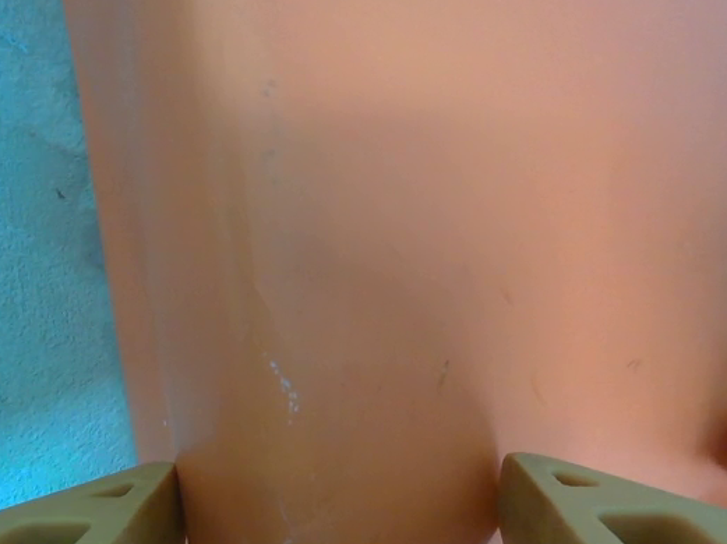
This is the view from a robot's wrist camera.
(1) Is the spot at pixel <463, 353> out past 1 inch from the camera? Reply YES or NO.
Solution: YES.
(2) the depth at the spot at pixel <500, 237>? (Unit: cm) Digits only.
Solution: 8.9
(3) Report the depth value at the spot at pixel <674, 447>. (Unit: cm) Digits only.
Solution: 12.4
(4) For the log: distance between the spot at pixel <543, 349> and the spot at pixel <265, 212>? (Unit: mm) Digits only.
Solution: 57
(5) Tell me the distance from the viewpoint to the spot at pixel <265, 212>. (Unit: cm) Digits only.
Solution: 6.6
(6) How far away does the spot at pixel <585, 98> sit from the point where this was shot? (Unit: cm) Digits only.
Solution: 10.1
